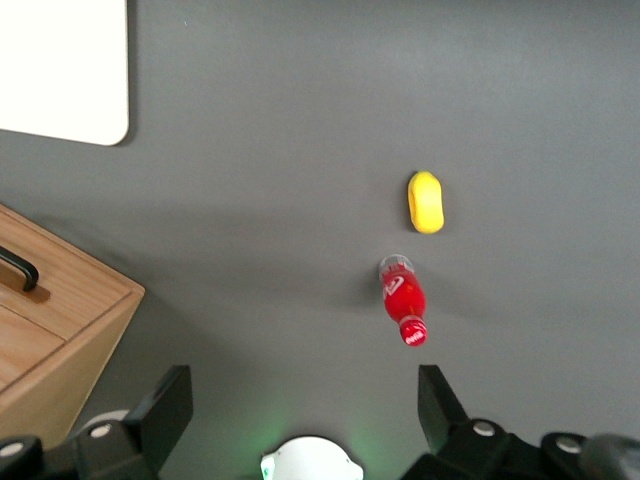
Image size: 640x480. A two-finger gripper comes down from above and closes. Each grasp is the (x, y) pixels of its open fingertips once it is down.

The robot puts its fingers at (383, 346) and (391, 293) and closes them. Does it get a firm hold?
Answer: No

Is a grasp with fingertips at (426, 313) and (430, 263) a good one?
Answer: No

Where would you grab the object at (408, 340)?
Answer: [[389, 328], [430, 315]]

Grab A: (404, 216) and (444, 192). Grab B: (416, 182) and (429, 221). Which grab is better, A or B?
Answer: A

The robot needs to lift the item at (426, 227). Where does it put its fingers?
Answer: [[401, 204], [444, 199]]

